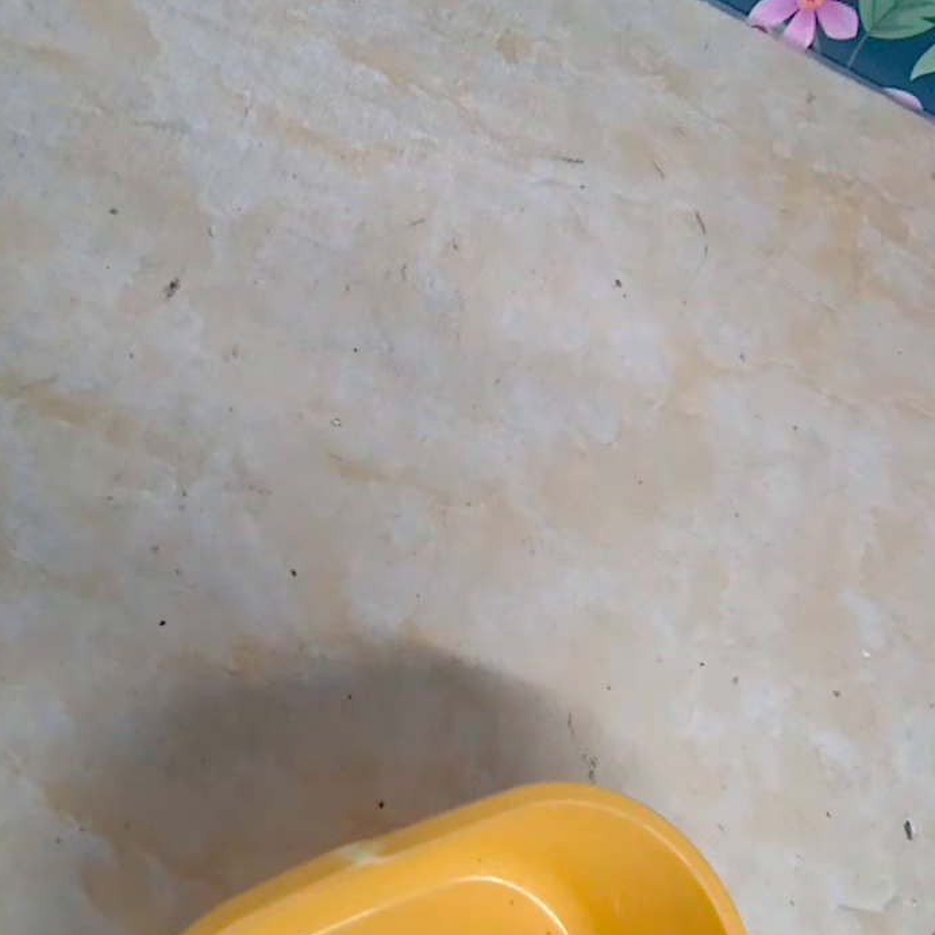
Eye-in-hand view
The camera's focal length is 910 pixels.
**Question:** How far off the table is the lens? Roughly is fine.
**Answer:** It's 27 cm up.

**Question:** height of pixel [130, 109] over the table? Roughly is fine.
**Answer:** Its height is 0 cm.

